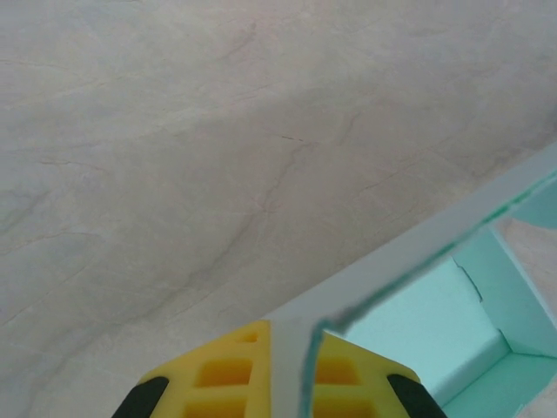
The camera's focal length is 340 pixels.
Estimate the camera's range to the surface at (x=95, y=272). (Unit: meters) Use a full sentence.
Judging by eye, the surface at (x=95, y=272) is 0.231 m from the camera.
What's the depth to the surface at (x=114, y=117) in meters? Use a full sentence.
In camera coordinates, the surface at (x=114, y=117) has a depth of 0.283 m.
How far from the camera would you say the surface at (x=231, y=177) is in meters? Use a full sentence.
In this image, the depth of the surface at (x=231, y=177) is roughly 0.265 m.
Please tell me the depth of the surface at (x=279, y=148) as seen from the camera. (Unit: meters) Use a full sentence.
The camera is separated from the surface at (x=279, y=148) by 0.278 m.
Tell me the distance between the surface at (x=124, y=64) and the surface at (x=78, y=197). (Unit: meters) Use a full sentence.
distance from the surface at (x=124, y=64) to the surface at (x=78, y=197) is roughly 0.136 m
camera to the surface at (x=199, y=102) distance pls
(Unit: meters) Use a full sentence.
The camera is separated from the surface at (x=199, y=102) by 0.293 m.
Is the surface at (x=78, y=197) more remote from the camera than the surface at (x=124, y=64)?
no
